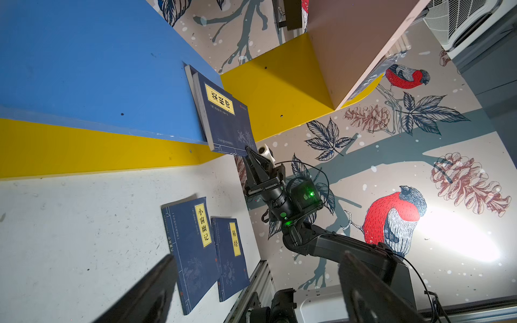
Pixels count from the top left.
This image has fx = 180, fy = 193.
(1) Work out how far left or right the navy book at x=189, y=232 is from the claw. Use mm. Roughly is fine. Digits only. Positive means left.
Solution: 145
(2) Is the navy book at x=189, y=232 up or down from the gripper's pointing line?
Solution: down
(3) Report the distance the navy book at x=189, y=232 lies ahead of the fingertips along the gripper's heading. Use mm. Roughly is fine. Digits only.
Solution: 226
